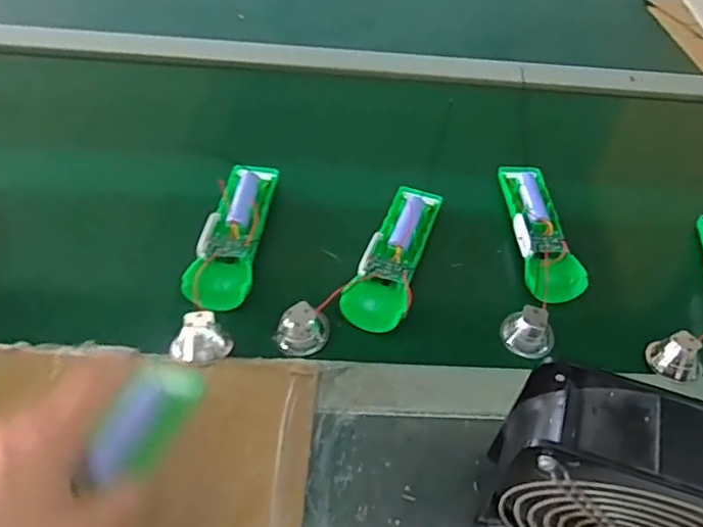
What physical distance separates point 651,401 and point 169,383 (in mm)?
270

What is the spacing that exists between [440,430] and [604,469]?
164 millimetres

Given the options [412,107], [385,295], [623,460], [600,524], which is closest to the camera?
[623,460]

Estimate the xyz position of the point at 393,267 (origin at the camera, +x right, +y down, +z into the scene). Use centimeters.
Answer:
(3.5, 0.3, 48.0)

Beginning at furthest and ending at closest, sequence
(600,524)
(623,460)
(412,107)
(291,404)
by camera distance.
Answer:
1. (412,107)
2. (291,404)
3. (600,524)
4. (623,460)

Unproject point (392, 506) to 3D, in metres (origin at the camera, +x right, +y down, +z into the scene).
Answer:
(0.028, 0.161, 0.388)

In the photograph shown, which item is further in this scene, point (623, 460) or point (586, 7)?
point (586, 7)

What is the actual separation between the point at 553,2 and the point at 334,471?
2.299ft

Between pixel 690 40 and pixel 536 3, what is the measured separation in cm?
21.6

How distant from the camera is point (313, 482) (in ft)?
1.289

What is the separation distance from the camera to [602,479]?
267 mm

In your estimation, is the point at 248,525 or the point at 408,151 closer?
the point at 248,525

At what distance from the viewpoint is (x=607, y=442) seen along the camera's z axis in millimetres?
272

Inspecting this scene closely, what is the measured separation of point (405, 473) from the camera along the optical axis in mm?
400

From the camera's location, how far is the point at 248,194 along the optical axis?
0.523 metres

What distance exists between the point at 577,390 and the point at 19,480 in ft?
0.874

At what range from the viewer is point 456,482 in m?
0.396

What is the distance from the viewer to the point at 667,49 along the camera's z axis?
0.680m

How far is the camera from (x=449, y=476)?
0.400 meters

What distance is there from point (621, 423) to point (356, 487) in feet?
0.619

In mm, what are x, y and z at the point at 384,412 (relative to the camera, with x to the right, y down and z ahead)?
(24, 108, 426)

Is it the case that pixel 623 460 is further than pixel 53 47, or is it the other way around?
pixel 53 47

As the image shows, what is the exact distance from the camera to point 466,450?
41.2 centimetres
